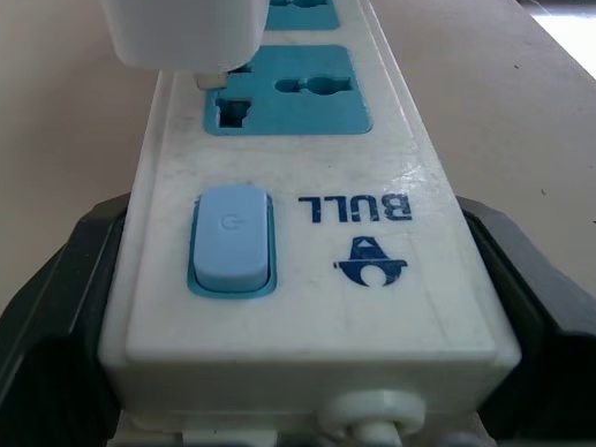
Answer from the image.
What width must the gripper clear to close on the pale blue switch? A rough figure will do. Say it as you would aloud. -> One centimetre.
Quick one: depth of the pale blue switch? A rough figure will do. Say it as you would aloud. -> Seven centimetres.
